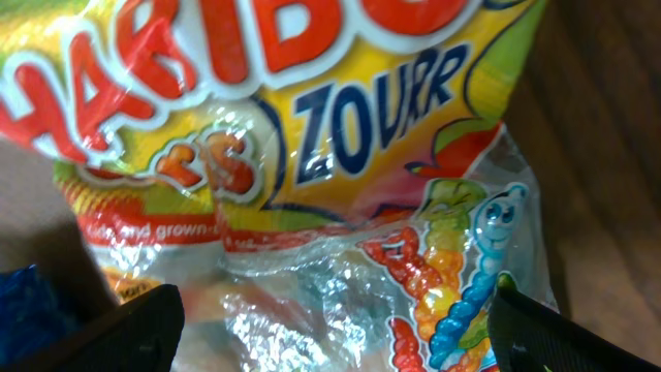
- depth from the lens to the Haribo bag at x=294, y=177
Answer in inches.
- roughly 3.0 inches
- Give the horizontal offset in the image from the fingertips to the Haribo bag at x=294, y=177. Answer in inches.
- 0.3 inches to the left
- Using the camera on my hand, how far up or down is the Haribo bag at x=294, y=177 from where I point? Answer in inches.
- 1.6 inches up
